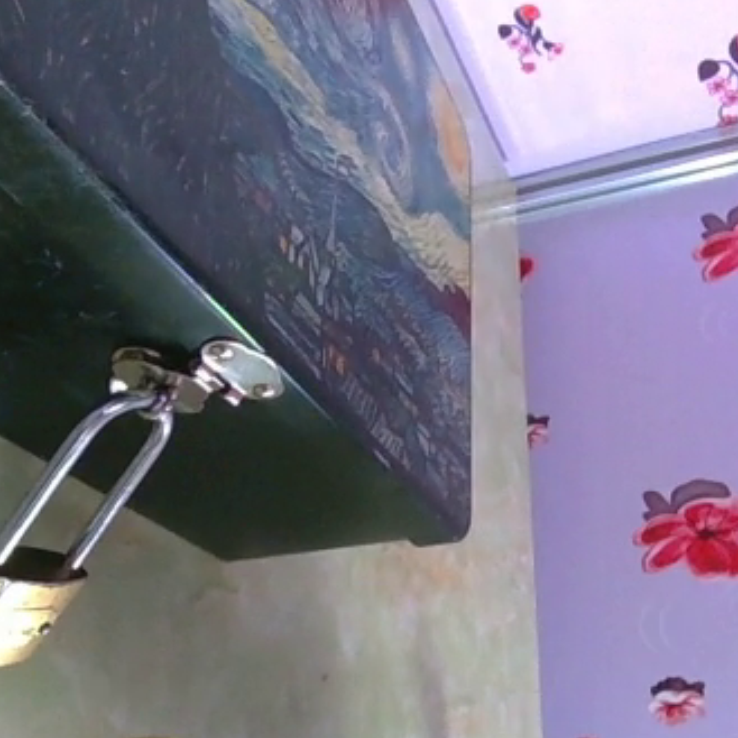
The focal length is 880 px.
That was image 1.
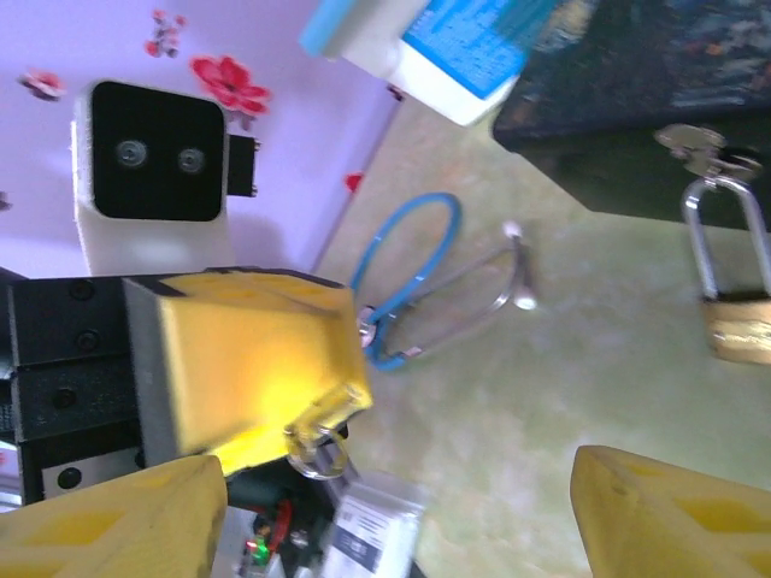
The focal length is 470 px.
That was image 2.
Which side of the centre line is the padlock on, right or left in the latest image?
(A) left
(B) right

B

